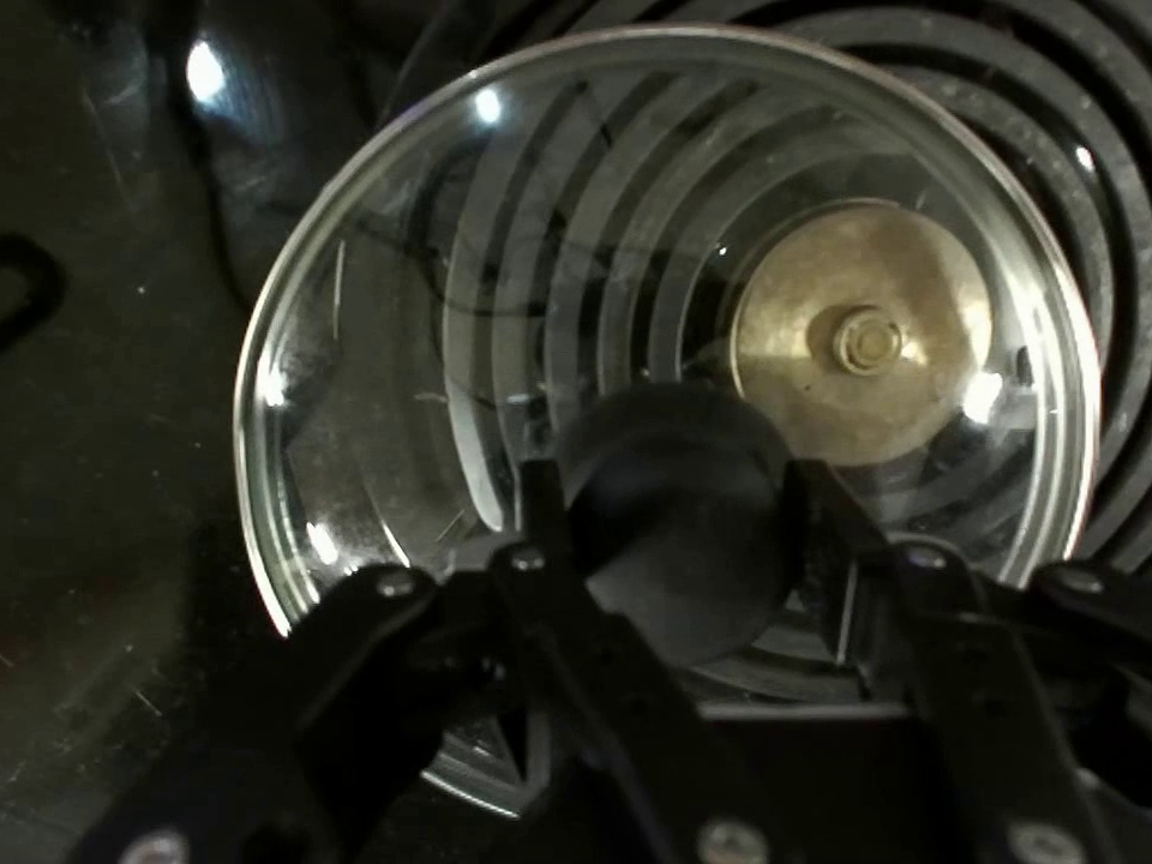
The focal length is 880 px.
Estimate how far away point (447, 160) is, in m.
0.193
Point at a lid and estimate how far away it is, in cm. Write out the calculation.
Location: (677, 205)
Edge pixels: (248, 342), (1074, 291)
Size in pixels = sqrt((1074 - 248)^2 + (342 - 291)^2) = 828 px
True size ≈ 18.8 cm
Depth = focal length * true size / size in pixels = 880 * 18.8 / 828 = 20.0 cm
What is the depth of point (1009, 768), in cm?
7.8
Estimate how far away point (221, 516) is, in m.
0.219
